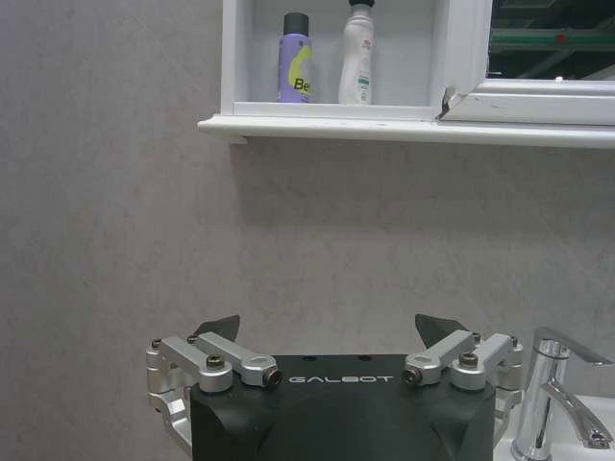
Does the spot at pixel (540, 253) fall at a range of less than 100 cm from the camera?
[A] No [B] Yes
[B]
dist the spot at pixel (126, 103) to the spot at pixel (99, 413)?
[A] 31.8 cm [B] 55.0 cm
[B]
Please tell me the depth of the spot at pixel (116, 152) as seen from the camera.
[A] 61.5 cm [B] 132.1 cm
[A]
Tell me the distance from the viewpoint to the spot at pixel (553, 243).
[A] 255.9 cm [B] 26.7 cm [C] 56.8 cm [D] 120.5 cm
[C]
